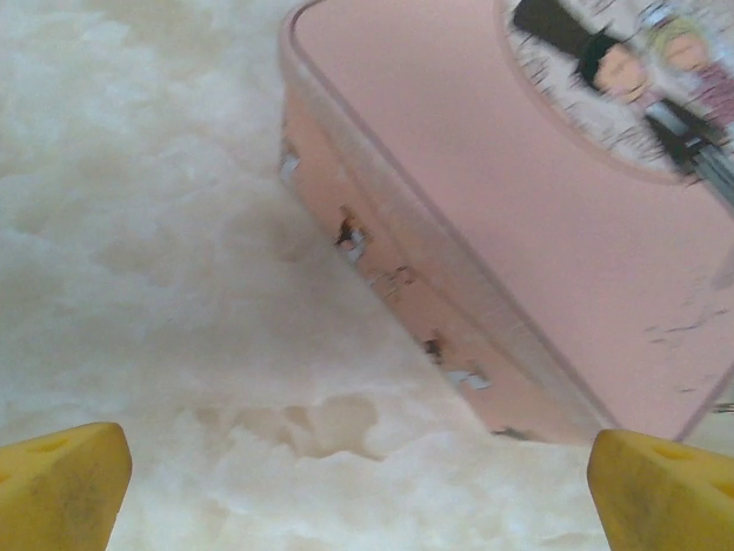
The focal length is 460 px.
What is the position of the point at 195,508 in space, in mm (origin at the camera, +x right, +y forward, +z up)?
(-66, 175, -90)

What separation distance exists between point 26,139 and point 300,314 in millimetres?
146

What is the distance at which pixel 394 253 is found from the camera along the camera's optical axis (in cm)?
17.1

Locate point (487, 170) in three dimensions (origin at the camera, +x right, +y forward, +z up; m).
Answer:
(0.038, 0.145, 0.033)

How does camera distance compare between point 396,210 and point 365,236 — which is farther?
point 365,236

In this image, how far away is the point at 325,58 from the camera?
144mm

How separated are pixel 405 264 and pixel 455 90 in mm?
61

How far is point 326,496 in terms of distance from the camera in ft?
0.611

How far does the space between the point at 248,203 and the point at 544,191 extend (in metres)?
0.131

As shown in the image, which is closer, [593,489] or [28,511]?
[28,511]

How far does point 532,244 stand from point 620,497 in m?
0.075

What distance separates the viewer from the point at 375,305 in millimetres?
214

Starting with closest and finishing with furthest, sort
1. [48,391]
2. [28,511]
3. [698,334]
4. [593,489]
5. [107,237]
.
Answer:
[28,511], [593,489], [698,334], [48,391], [107,237]

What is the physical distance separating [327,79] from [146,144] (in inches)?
4.56

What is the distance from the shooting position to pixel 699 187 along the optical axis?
0.531 feet

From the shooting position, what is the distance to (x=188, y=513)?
17.4 cm

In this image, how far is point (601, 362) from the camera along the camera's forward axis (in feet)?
0.441

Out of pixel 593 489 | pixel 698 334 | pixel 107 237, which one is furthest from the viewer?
pixel 107 237

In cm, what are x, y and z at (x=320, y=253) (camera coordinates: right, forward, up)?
(-2.2, 21.6, 1.0)

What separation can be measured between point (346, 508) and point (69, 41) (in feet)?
0.823

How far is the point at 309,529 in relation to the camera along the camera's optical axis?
182mm

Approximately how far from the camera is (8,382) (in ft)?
0.570
